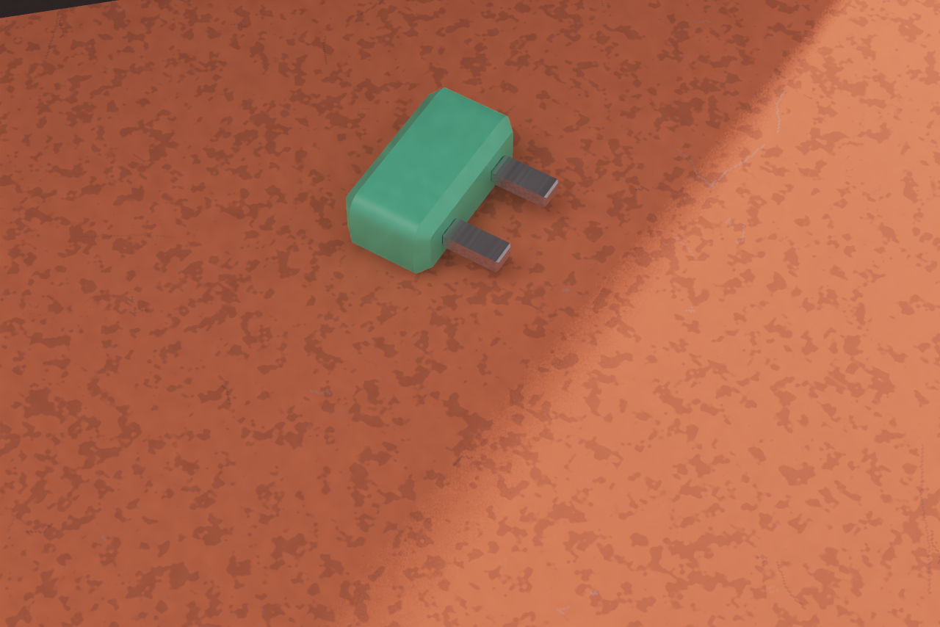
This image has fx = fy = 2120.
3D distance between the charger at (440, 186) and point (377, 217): 0.017 m
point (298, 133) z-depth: 0.520 m
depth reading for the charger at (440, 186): 0.488 m
